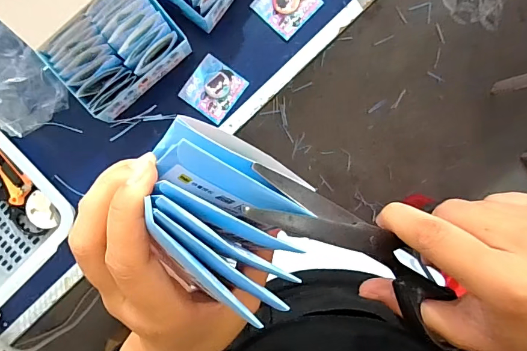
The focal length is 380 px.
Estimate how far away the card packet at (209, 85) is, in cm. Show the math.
Edge pixels: (230, 68), (198, 111)
Real size ~ 7.1 cm
Size in pixels = sqrt((230 - 198)**2 + (111 - 68)**2) = 54 px
Depth = focal length * real size / size in pixels = 380 * 7.1 / 54 = 50.0 cm
